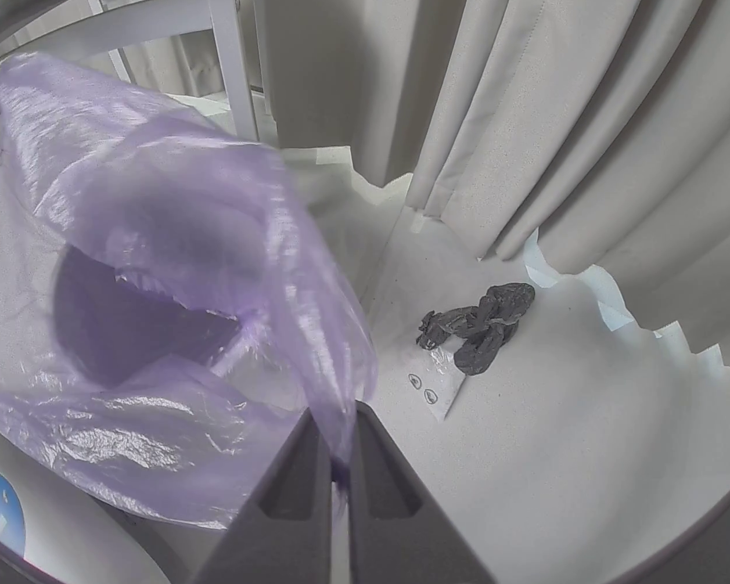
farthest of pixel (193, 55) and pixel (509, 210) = Pixel (193, 55)
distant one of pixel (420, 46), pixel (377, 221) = Pixel (377, 221)
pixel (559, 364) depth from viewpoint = 48.7 cm
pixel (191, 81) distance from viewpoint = 57.2 cm
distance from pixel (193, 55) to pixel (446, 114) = 63.3 cm
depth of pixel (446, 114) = 35.4 cm
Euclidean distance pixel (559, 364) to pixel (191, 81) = 102.9 cm
